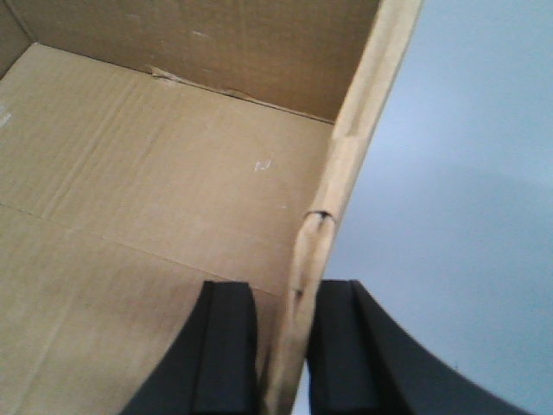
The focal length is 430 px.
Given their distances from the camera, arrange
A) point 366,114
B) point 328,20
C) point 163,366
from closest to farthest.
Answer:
point 163,366
point 366,114
point 328,20

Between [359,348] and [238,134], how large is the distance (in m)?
0.255

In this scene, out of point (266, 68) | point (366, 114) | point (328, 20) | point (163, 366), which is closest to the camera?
point (163, 366)

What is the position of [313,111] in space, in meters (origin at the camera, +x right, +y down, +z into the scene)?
(0.029, -0.062, 0.320)

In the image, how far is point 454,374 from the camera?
0.070 meters

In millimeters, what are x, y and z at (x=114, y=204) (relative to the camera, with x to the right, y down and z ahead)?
(-113, 8, 302)

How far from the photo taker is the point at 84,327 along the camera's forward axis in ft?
0.888

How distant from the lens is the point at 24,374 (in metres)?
0.261

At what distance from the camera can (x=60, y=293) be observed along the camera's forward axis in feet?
0.919

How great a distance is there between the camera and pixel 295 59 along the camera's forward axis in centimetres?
27.5

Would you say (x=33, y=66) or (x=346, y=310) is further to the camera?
(x=33, y=66)

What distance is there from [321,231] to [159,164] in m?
0.245

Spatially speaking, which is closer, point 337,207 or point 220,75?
point 337,207

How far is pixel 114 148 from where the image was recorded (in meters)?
0.323

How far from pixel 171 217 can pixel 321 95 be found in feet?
0.443

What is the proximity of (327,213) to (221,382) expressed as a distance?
39 millimetres

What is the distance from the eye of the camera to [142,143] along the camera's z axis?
32.3 centimetres

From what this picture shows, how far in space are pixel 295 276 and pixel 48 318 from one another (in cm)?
24.4

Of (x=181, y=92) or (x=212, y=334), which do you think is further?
(x=181, y=92)

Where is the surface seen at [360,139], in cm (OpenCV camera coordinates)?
(1.9, -1.2, 9.5)

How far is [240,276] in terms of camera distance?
0.278 metres

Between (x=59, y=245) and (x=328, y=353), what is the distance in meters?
0.262

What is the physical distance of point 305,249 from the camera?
0.090 meters
